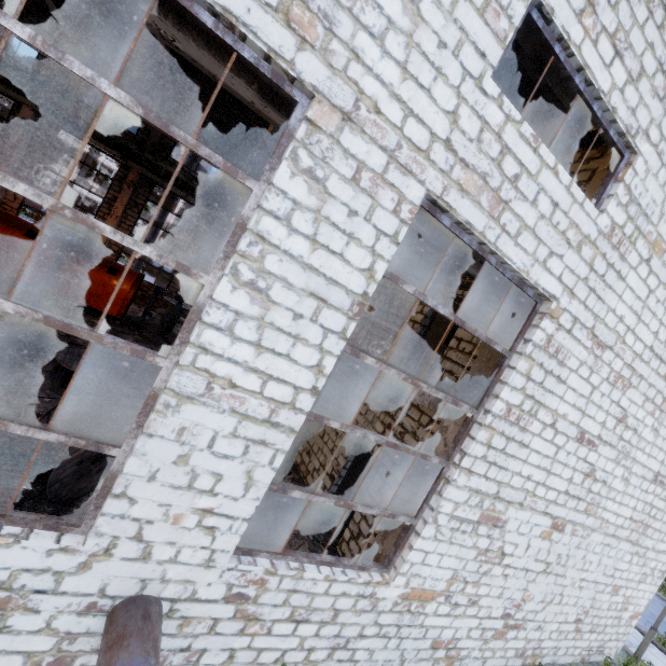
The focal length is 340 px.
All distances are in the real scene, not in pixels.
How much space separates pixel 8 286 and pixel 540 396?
17.2 meters

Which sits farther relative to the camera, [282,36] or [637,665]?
[637,665]

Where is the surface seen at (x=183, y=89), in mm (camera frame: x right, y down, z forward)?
(-6707, -10909, 15367)

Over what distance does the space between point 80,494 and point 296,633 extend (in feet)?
13.5

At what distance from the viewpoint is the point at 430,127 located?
12.7 ft

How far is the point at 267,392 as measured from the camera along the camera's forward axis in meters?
3.92

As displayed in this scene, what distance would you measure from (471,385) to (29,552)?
646 cm

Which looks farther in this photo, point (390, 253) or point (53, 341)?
point (53, 341)

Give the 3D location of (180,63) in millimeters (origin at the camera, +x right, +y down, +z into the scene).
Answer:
(-6130, -10841, 13741)

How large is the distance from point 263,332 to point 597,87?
5.47 m

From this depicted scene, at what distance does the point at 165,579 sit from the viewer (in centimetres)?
401

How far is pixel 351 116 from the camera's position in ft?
11.5

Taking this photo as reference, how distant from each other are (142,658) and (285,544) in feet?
13.5

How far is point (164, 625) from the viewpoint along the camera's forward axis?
417 centimetres

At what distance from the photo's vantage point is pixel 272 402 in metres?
3.97

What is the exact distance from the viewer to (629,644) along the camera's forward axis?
1187 cm

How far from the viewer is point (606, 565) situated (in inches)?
336

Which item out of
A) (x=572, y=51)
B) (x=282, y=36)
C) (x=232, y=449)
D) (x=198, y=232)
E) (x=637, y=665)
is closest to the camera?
(x=282, y=36)

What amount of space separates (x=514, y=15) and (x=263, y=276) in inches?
162

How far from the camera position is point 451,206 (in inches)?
167

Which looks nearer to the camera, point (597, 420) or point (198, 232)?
point (597, 420)

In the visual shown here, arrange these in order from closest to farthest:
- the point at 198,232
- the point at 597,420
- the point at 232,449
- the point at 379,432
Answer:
the point at 232,449 → the point at 597,420 → the point at 379,432 → the point at 198,232

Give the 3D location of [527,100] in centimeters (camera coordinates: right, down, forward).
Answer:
(420, -502, 749)
